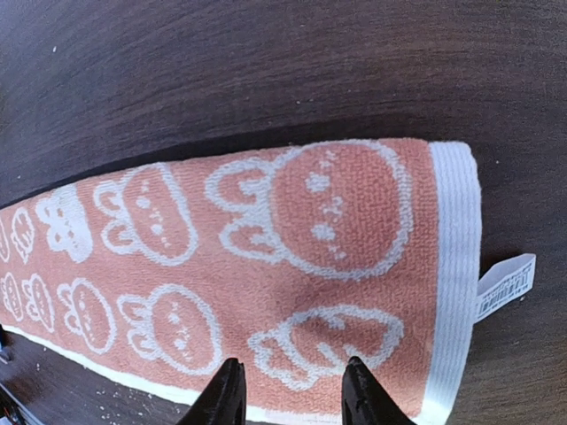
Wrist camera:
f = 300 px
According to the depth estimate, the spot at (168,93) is one hundred thirty-one millimetres from the camera.
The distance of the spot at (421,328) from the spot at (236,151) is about ninety-eight millimetres.
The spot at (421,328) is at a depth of ninety-one millimetres.
